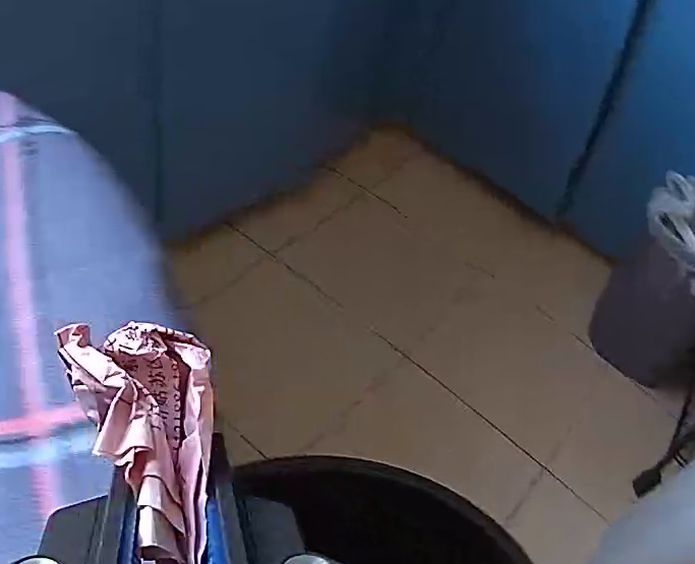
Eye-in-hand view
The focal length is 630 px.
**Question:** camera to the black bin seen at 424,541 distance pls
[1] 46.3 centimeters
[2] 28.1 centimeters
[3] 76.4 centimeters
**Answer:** 2

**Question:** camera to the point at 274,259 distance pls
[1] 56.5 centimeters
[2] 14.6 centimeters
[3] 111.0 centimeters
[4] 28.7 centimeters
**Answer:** 3

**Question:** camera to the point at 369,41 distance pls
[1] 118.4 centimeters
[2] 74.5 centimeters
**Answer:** 1

